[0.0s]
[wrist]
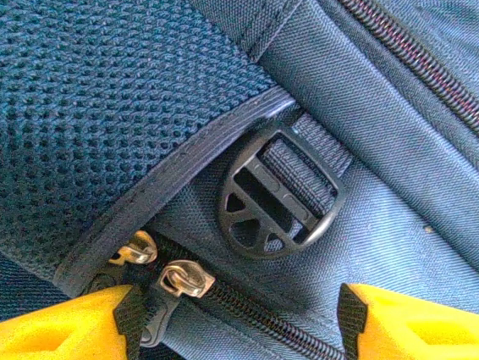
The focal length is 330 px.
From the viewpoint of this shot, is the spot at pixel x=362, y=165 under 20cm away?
yes

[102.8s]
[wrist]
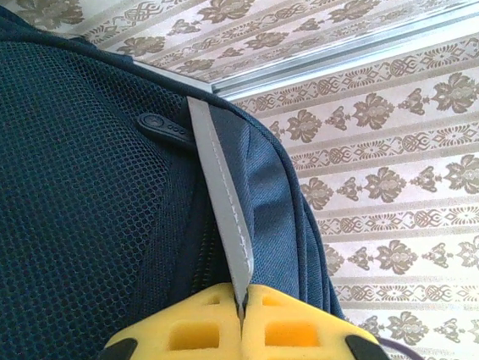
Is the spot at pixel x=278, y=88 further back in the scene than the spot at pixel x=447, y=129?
yes

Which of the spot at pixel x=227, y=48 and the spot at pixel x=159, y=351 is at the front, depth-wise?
The nearer one is the spot at pixel x=159, y=351.

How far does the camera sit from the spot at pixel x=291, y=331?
Maybe 7.1cm.

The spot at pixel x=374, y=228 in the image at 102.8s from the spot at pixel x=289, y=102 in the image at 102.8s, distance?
About 30.6cm apart.

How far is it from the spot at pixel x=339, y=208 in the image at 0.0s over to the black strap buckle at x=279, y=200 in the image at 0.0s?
I get 1.9cm.

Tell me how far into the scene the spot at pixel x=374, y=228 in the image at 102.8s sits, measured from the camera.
Roughly 65.0cm from the viewpoint.

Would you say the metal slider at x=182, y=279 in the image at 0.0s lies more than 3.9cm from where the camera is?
yes

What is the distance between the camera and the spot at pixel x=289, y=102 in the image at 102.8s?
Its depth is about 69.4cm.

